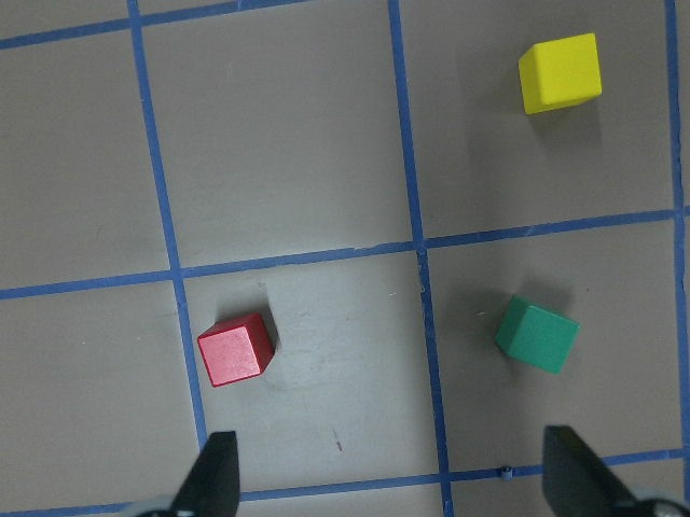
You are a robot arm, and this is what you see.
How far in front of the end effector tip, along its axis, is the red block? -> 28 centimeters
Identify whether the red block is left or right of the gripper in the image. -> left
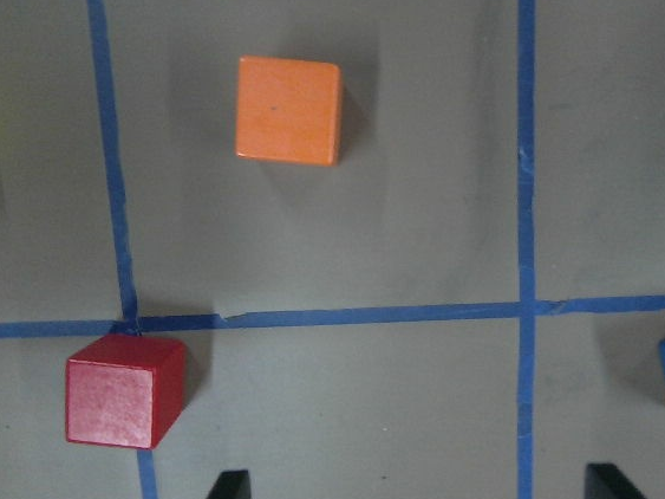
How far in front of the end effector tip, along its axis, is the red block? -> 13 centimeters
Identify whether the red block is left or right of the gripper in the image. -> left
